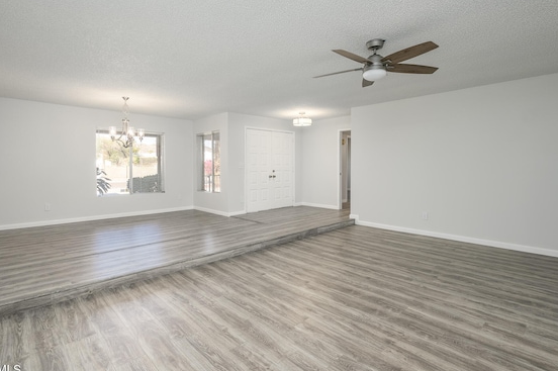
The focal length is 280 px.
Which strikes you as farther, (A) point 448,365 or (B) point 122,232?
(B) point 122,232

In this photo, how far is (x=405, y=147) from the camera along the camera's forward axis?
5630mm

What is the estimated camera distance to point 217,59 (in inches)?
130

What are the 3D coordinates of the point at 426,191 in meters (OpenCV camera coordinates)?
(2.82, 0.10, 5.43)

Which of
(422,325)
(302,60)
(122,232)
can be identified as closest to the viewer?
(422,325)

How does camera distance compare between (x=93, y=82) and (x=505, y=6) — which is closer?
(x=505, y=6)

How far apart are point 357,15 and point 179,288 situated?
3322mm

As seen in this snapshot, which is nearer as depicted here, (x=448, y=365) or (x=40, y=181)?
(x=448, y=365)

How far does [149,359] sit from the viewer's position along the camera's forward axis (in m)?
2.03

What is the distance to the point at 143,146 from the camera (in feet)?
22.9

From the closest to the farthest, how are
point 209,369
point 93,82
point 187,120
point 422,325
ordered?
point 209,369
point 422,325
point 93,82
point 187,120

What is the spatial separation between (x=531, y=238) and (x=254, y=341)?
15.4ft

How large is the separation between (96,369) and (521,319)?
11.4 ft

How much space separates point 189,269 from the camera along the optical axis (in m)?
3.75

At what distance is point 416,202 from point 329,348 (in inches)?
166

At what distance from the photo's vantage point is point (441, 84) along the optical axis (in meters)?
4.56

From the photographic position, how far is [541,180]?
14.2ft

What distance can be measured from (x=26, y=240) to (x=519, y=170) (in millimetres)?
8139

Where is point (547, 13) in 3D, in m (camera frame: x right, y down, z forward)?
(2.33, -1.50, 2.42)

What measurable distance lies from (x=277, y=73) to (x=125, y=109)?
4104mm

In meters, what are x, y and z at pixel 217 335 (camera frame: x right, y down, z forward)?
(-0.51, 1.23, 2.33)

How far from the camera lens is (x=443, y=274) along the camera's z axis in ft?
11.9

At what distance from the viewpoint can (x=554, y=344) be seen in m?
2.27
